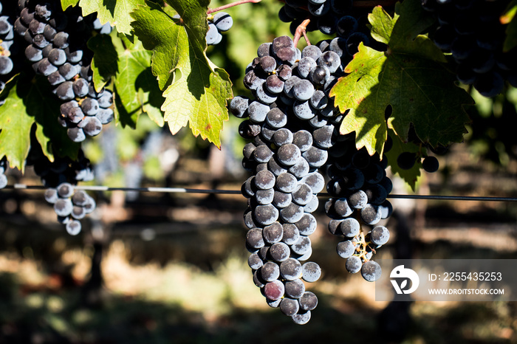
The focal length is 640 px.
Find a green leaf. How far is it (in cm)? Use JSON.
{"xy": [135, 84], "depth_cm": 52.3}
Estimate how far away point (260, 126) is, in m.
0.440
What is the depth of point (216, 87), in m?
0.442
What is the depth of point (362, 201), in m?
0.436
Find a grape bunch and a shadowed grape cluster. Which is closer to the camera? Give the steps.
Grape bunch: at (295, 164), depth ~ 43.5 cm
Shadowed grape cluster: at (65, 187), depth ~ 55.7 cm
Comparison: 43.5 < 55.7
Closer to the camera: grape bunch
